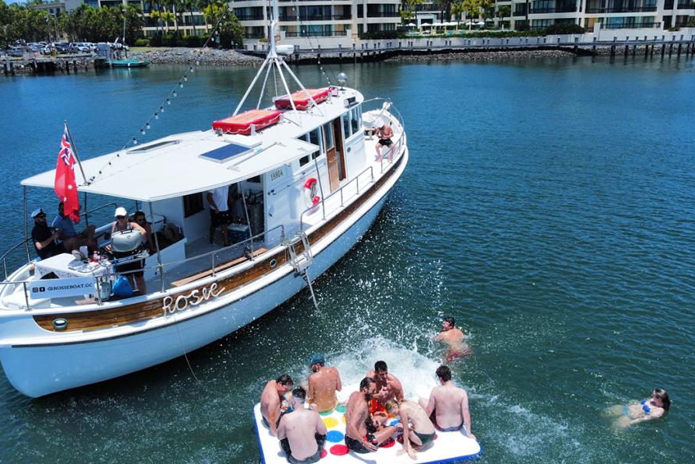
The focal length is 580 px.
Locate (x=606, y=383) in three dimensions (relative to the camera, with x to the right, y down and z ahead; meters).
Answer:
(4.90, 2.87, 11.25)

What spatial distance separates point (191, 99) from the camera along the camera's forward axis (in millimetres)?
49111

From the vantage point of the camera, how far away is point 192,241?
43.7 ft

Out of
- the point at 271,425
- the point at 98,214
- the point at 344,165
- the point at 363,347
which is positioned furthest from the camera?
the point at 98,214

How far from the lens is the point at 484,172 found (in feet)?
82.6

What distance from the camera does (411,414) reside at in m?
8.81

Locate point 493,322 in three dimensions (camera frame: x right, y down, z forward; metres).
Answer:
(3.32, 2.05, 13.40)

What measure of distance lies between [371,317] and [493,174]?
43.3ft

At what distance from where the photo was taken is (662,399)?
33.4 ft

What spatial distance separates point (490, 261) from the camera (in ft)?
54.0

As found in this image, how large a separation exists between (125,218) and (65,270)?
1.42 m

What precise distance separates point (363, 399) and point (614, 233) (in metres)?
12.6

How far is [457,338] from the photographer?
12452 mm

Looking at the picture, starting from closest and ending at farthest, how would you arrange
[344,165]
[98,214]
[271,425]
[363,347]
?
[271,425] < [363,347] < [344,165] < [98,214]

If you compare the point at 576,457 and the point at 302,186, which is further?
the point at 302,186

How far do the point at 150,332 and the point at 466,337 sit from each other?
6540 millimetres

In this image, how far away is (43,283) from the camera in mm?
10067

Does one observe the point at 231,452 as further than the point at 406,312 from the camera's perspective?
No

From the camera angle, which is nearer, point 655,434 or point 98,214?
point 655,434

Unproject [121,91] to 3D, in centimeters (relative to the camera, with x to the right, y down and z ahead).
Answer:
(-2259, -1405, 5771)

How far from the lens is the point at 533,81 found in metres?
55.8

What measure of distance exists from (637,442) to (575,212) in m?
11.4

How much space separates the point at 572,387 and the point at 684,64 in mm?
72325
